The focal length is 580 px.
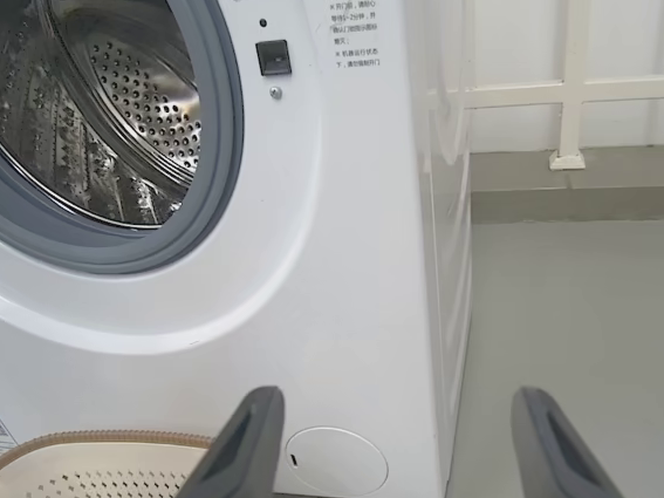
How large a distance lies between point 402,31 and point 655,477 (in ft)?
1.679

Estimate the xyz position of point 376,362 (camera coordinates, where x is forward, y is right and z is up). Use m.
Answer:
(0.481, 0.036, -0.095)

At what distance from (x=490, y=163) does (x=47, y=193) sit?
2.974ft

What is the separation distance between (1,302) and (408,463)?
0.420 metres

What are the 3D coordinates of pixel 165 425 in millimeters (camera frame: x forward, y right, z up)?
(593, -170, -181)

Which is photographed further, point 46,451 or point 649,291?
point 649,291

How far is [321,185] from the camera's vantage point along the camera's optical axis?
41.9 centimetres

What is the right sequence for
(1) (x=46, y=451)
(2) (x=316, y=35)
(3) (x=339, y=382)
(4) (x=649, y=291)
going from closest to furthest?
(2) (x=316, y=35), (3) (x=339, y=382), (1) (x=46, y=451), (4) (x=649, y=291)

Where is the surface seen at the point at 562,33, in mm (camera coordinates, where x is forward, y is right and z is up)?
(1104, 431, 404)

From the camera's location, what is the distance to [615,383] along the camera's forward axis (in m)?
0.696

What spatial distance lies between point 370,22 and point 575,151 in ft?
3.004

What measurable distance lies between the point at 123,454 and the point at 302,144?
37.5 centimetres

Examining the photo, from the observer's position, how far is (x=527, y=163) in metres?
1.212

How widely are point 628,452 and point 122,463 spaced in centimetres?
53.7

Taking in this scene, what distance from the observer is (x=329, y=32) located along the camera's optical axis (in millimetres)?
367

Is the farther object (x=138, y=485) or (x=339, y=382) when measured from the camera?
(x=138, y=485)

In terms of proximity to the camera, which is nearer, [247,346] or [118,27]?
[247,346]

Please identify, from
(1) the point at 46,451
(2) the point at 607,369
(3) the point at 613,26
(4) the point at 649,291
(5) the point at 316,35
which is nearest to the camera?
(5) the point at 316,35

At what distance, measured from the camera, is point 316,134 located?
0.413 meters

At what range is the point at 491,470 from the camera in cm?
60.7

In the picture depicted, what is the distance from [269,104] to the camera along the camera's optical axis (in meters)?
0.419

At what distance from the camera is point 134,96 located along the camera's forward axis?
2.254 ft

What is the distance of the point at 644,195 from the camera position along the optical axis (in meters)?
1.054
